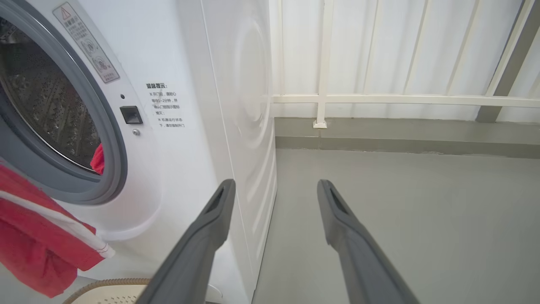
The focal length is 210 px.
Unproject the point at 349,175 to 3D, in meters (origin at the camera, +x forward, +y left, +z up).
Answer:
(0.932, -0.361, -0.028)

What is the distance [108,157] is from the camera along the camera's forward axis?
0.966 ft

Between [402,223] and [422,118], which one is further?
[422,118]

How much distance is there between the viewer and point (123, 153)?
29.4 cm

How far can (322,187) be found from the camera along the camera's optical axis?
104mm

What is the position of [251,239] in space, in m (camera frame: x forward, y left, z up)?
(0.462, 0.039, -0.157)

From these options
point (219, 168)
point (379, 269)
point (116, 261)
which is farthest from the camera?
point (116, 261)

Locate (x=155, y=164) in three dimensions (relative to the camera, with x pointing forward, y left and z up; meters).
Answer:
(0.289, 0.159, 0.006)

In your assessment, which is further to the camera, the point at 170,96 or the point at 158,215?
the point at 158,215

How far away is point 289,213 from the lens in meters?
0.753

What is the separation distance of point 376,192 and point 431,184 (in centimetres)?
24.5

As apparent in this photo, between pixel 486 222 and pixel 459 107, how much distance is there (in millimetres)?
823

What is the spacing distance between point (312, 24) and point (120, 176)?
1.135m

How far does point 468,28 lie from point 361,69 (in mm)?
459

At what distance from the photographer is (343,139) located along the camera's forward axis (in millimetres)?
1084

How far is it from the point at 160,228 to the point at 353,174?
82.1 centimetres

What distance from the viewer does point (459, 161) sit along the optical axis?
960mm

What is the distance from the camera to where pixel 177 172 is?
0.265 m

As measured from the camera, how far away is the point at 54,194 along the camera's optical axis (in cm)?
37.9

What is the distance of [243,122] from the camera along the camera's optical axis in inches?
14.20

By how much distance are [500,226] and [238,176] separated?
88.2 cm

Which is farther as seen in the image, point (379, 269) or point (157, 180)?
point (157, 180)

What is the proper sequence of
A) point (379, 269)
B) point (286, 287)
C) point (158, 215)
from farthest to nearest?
point (286, 287) → point (158, 215) → point (379, 269)
